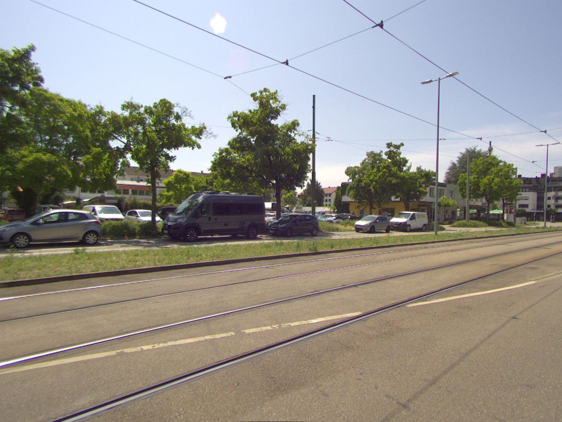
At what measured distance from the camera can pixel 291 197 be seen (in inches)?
2420

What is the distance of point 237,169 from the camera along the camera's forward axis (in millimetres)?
26194

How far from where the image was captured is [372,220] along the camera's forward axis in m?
30.1

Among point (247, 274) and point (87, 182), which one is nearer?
point (247, 274)

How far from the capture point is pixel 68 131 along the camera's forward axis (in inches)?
1341

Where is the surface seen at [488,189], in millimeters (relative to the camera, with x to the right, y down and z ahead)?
(32780, -3323, 55261)

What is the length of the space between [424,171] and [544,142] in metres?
15.8

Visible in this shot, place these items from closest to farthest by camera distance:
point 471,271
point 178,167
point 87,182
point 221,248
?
point 471,271
point 221,248
point 87,182
point 178,167

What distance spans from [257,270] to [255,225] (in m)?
12.2

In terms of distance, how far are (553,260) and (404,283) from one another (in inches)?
317

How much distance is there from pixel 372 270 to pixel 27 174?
108 feet

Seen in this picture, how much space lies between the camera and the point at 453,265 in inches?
410

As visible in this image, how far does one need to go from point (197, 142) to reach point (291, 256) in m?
10.2

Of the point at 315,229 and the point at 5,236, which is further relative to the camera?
the point at 315,229

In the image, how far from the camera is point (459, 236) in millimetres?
21993

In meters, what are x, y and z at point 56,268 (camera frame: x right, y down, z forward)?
(-4.79, 1.17, 7.30)

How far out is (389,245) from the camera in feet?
51.7

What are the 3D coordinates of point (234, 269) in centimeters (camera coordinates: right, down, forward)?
(-119, 145, 884)

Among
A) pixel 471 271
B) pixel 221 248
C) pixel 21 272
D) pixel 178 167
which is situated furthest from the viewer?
pixel 178 167

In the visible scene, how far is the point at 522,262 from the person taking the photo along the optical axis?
450 inches

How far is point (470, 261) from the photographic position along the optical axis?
11493 mm

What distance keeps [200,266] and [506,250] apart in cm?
1345
